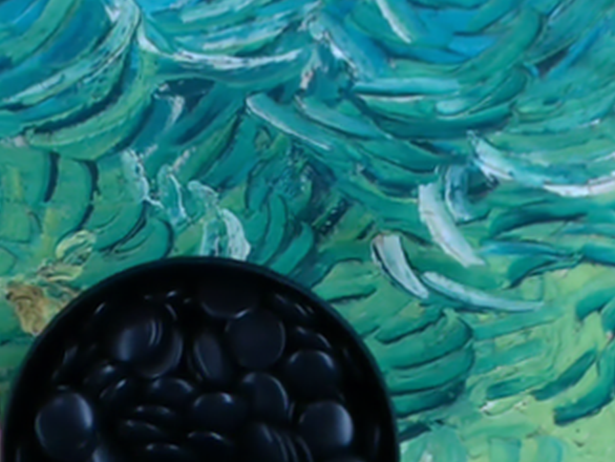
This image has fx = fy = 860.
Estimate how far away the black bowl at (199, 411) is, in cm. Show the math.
Physical size ≈ 12.4 cm
Edges: (10, 405), (386, 396)
Size in the image = √((386 - 10)² + (405 - 396)²) = 376 px
Depth = focal length · physical size / size in the image = 860 · 12.4 / 376 = 28.4 cm
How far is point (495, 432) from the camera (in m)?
0.323
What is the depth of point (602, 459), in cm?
32.3
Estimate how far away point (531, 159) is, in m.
0.321
